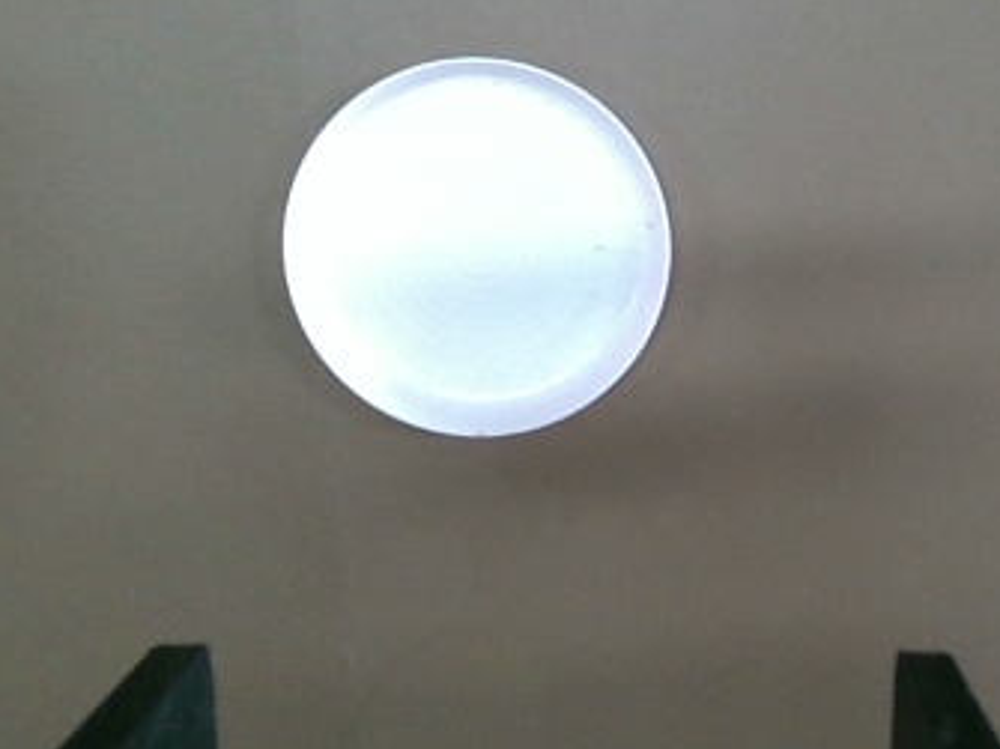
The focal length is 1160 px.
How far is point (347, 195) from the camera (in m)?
0.560
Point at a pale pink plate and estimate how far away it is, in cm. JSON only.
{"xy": [476, 246], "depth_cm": 57.0}
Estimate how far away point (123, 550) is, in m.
0.594
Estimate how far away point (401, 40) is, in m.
0.553
